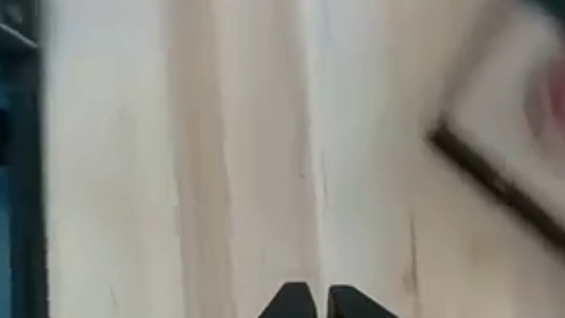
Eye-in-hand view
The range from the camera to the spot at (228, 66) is 339 mm.
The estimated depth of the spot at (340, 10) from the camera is 339 mm.
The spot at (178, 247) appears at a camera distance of 323 mm.
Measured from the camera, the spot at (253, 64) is 337 mm away.
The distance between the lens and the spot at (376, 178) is 321 mm.
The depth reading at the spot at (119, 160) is 335 mm.
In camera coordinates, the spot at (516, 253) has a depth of 307 mm.
